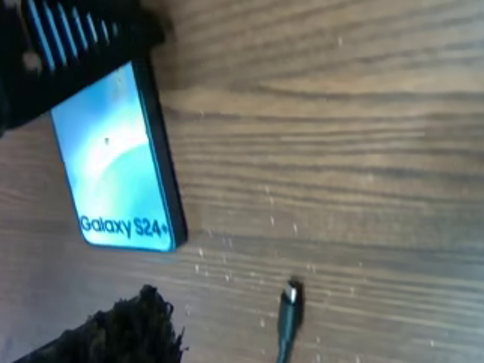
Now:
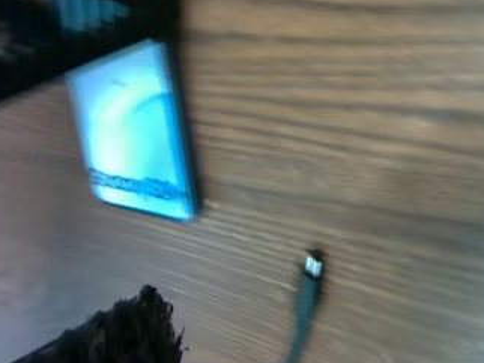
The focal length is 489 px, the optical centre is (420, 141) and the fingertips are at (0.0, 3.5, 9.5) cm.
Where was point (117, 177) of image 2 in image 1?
[105, 221]
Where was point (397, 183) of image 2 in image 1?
[356, 224]
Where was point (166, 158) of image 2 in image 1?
[150, 197]
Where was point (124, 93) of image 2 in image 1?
[112, 148]
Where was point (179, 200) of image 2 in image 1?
[163, 234]
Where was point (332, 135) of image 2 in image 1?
[301, 190]
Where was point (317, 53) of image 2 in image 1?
[286, 128]
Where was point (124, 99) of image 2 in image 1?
[111, 154]
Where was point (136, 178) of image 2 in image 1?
[123, 219]
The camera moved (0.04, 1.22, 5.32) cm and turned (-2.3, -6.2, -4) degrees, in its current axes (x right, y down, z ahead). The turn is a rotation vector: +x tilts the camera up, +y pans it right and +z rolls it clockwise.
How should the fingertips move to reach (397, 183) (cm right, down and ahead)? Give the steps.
Match in image 1: (356, 224)
Lens distortion: small
Corrected for the turn = (356, 224) rotated by (2.3, 6.2, 4) degrees = (405, 201)
Shift in y = 201 − 183 = 18 px
Pixels from centre = 201 − 141 = 60 px
Depth = (focal length × move down − pixels from centre × move ahead) ÷ shift = (489 × 1.22 − 60 × 5.32) ÷ 18 = (596.58 − 319.2) ÷ 18 = 277.38 ÷ 18 = 15.4 cm
Right of the camera = (x − centre x) × depth ÷ focal length = (397 − 420) × 15.4 ÷ 489 = -0.7 cm
Down from the camera = (y − centre y) × depth ÷ focal length = (183 − 141) × 15.4 ÷ 489 = 1.3 cm
From the fingertips = (right, down, depth) − fingertips = (-0.7, 1.3, 15.4) − (0.0, 3.5, 9.5) = (-0.7, -2.2, 5.9) cm
If I closed now, would that point be between the fingertips? no
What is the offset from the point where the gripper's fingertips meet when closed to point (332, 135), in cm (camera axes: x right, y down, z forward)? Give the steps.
Match in image 1: (301, 190)
Lens distortion: small
Corrected for the turn = (301, 190) rotated by (2.3, 6.2, 4) degrees = (354, 163)
Shift in y = 163 − 135 = 28 px
Pixels from centre = 163 − 141 = 22 px
Depth = (focal length × move down − pixels from centre × move ahead) ÷ shift = (489 × 1.22 − 22 × 5.32) ÷ 28 = (596.58 − 117.04) ÷ 28 = 479.54 ÷ 28 = 17.1 cm
Right of the camera = (x − centre x) × depth ÷ focal length = (332 − 420) × 17.1 ÷ 489 = -3.1 cm
Down from the camera = (y − centre y) × depth ÷ focal length = (135 − 141) × 17.1 ÷ 489 = -0.2 cm
From the fingertips = (right, down, depth) − fingertips = (-3.1, -0.2, 17.1) − (0.0, 3.5, 9.5) = (-3.1, -3.7, 7.6) cm
If I closed now, would that point be between the fingertips? no
